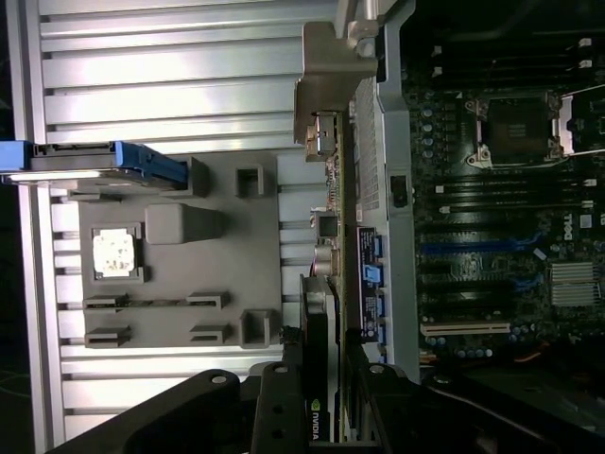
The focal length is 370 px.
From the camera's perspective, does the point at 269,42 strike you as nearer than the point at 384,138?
No

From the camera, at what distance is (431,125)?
0.38m

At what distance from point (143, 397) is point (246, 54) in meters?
0.40

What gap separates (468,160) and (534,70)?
0.364 feet

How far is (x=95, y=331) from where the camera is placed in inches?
15.38

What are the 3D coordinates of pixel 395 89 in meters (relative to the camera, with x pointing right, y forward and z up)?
(0.062, 0.245, 0.094)

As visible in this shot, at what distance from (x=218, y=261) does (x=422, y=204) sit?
221 millimetres

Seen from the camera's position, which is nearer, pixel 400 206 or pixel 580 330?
pixel 400 206

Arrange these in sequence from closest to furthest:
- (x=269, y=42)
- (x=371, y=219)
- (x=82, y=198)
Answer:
1. (x=371, y=219)
2. (x=82, y=198)
3. (x=269, y=42)

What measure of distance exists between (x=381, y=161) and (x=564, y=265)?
0.27m

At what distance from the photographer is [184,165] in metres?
0.36

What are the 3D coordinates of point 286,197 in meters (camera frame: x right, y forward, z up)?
(-0.016, 0.403, 0.037)

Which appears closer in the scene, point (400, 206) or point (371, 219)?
point (400, 206)

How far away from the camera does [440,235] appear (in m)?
0.38

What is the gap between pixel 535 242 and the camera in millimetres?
376

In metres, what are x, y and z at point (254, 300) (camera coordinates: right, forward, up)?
(-0.050, 0.402, -0.074)

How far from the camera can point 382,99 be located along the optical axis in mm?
241

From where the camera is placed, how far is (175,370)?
1.355ft

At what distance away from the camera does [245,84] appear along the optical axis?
0.40 m

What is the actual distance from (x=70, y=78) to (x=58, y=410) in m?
0.38

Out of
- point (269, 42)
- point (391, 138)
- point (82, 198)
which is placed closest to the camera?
point (391, 138)

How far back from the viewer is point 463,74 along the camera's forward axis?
0.37m

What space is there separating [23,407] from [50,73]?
1.40 metres
